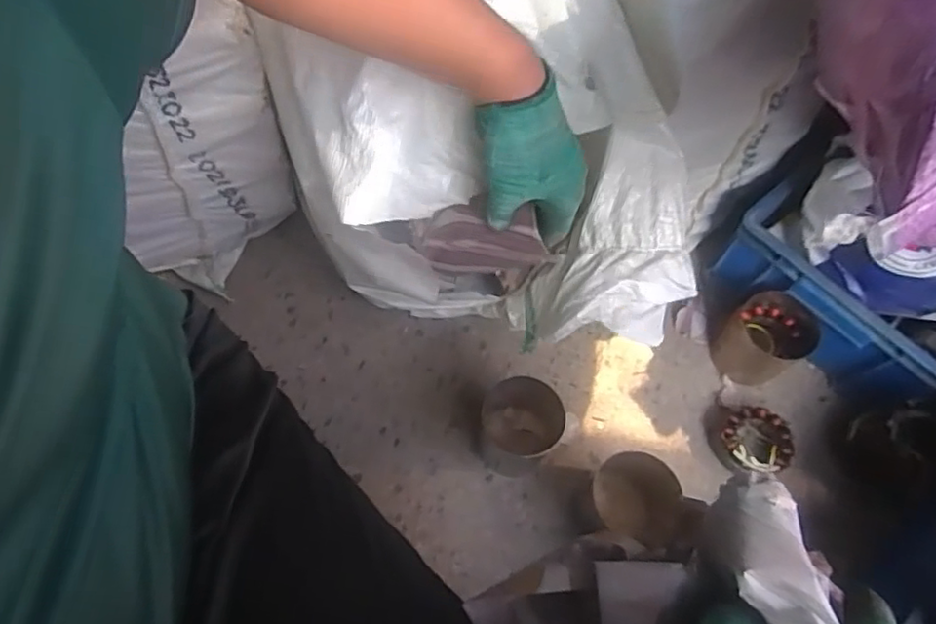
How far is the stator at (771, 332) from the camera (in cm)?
79.0
